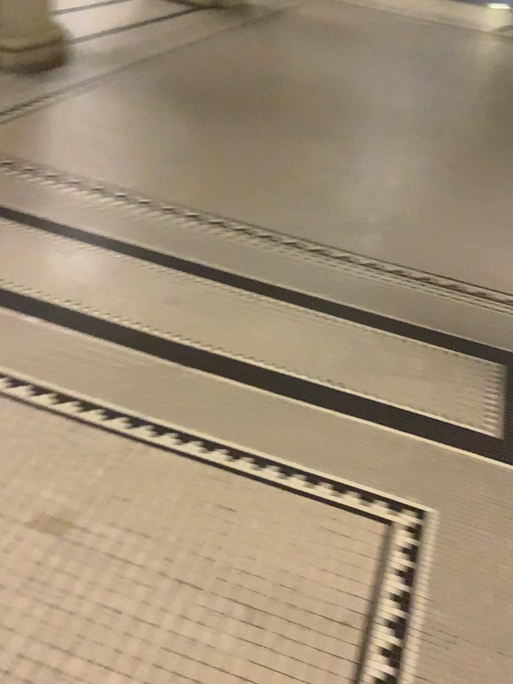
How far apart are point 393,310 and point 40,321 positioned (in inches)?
54.3

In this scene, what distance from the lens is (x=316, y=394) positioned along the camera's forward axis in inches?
96.1

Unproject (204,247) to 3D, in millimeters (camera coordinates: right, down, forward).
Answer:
(-228, -416, 3266)

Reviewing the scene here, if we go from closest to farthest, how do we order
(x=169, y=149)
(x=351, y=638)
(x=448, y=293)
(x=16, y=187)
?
1. (x=351, y=638)
2. (x=448, y=293)
3. (x=16, y=187)
4. (x=169, y=149)

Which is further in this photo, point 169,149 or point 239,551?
point 169,149

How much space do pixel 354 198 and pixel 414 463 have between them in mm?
2159

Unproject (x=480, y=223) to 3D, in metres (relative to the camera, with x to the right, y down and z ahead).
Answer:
(1.23, -0.65, 4.05)

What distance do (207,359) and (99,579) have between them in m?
0.97

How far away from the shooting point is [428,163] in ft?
15.7

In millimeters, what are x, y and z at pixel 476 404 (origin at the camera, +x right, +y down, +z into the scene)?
(754, 214, 2531)

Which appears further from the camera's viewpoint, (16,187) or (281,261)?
(16,187)

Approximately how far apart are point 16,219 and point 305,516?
2.00 m

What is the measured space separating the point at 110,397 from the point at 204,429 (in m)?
0.31

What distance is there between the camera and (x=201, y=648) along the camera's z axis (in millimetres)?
1607

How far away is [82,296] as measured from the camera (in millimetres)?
2767

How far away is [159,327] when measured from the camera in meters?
2.66

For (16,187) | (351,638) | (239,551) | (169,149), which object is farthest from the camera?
(169,149)

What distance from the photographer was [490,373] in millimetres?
2728

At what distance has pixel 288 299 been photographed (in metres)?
2.96

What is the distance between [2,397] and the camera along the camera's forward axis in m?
2.21

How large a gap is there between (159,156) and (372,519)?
275 centimetres

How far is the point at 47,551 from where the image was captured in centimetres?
175
